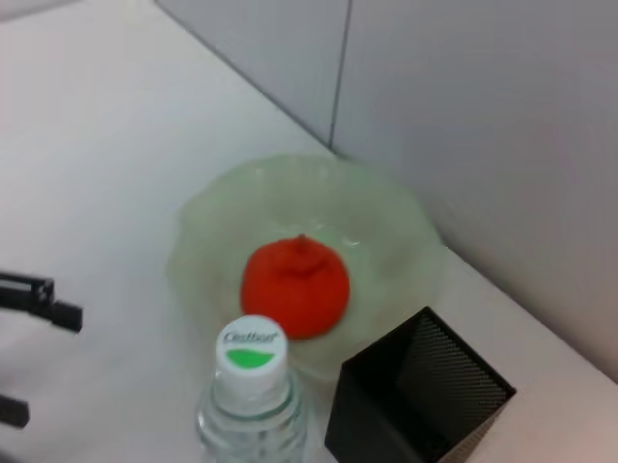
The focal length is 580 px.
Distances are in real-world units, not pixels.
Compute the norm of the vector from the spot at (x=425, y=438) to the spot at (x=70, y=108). about 496 mm
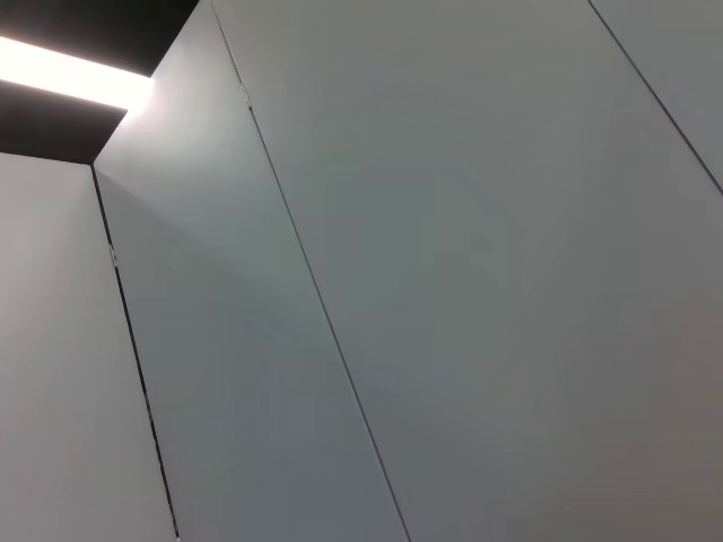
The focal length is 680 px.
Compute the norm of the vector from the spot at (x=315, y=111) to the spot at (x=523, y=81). about 267 mm
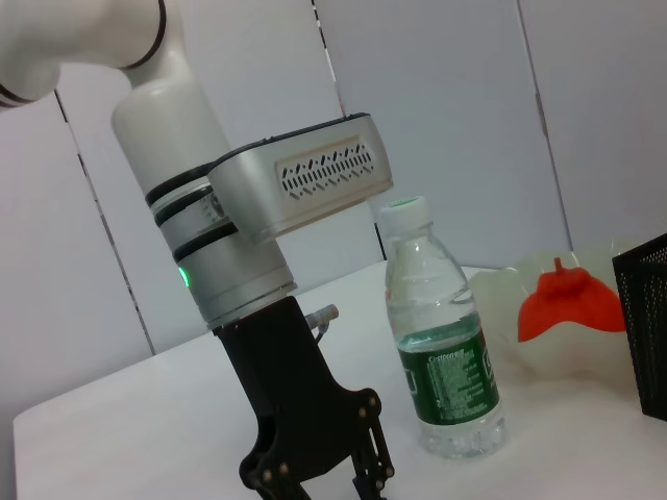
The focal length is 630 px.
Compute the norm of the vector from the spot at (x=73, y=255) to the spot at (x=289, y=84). about 407 mm
